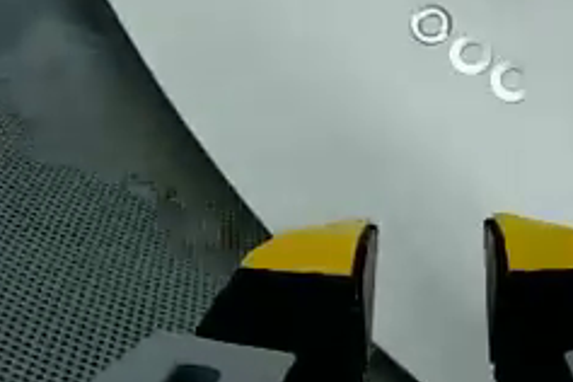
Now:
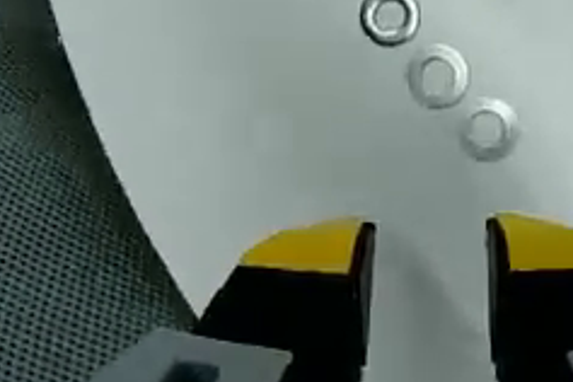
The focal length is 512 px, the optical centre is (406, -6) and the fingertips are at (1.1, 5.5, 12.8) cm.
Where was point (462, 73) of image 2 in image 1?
[487, 55]
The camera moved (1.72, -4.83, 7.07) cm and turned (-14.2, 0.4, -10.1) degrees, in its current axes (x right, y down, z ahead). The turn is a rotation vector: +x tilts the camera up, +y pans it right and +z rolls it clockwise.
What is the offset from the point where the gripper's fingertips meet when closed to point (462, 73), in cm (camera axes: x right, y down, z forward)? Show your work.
Match in image 1: (487, 55)
Lens distortion: small
Corrected for the turn = (487, 55) rotated by (14.2, -0.4, 10.1) degrees = (482, -59)
Shift in y = -59 - 73 = -132 px
Pixels from centre = -59 - (-6) = -53 px
Depth = (focal length × move down - pixels from centre × move ahead) / shift = (512 × (-4.83) - (-53) × 7.07) / (-132) = (-2472.96 - (-374.71)) / (-132) = -2098.25 / (-132) = 15.9 cm
Right of the camera = (x - centre x) × depth / focal length = (462 - 406) × 15.9 / 512 = 1.7 cm
Down from the camera = (y - centre y) × depth / focal length = (73 - (-6)) × 15.9 / 512 = 2.5 cm
From the fingertips = (right, down, depth) - fingertips = (1.7, 2.5, 15.9) - (1.1, 5.5, 12.8) = (0.6, -3.0, 3.1) cm
Between the fingers? no
